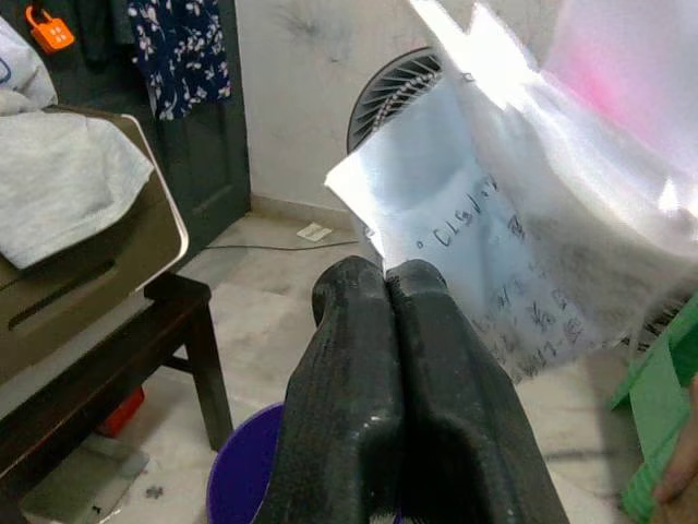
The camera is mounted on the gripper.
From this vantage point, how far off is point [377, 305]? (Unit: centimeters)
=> About 7.2 centimeters from the camera.
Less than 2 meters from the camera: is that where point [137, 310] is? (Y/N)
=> Y
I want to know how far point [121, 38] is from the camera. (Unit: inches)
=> Roughly 36.5 inches from the viewpoint.
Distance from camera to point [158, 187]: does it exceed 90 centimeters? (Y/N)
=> N
